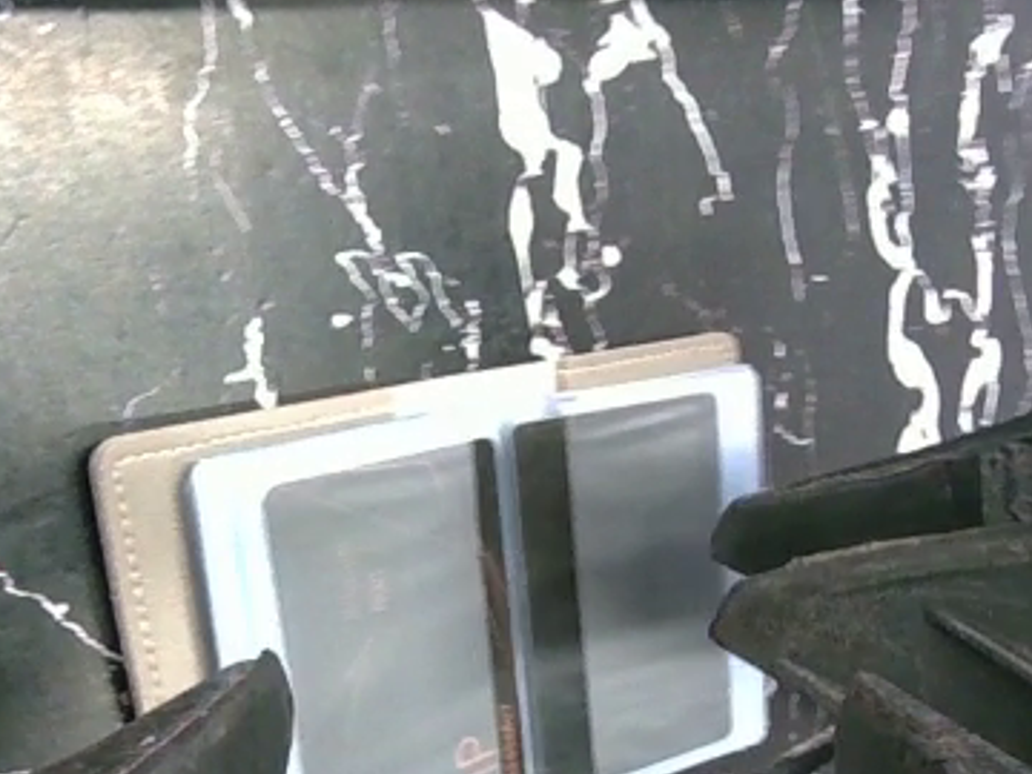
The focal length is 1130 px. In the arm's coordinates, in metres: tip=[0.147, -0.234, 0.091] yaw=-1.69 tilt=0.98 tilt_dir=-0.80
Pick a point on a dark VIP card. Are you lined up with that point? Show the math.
Dark VIP card: pixel (391, 571)
Going straight down, the gripper lands at: (298, 618)
Gap right in the image: about 0.020 m
Gap up in the image: about 0.005 m
Image right, in the arm's axes = (cos(yaw), sin(yaw)) = (cos(-1.69), sin(-1.69)) = (-0.119, -0.993)
Image up, in the arm's axes = (-sin(yaw), cos(yaw)) = (0.993, -0.119)
Move = gap right * image right + gap up * image up = 0.020 * (-0.119, -0.993) + 0.005 * (0.993, -0.119) = (0.003, -0.020) m
Target = tip + move = (0.147, -0.234) + (0.003, -0.020) = (0.150, -0.254) m
Distance to move = sqrt(0.003^2 + (-0.020)^2) = 0.02022 m
Lined up (within 0.02 m)? 0.02022 >= 0.02, so no
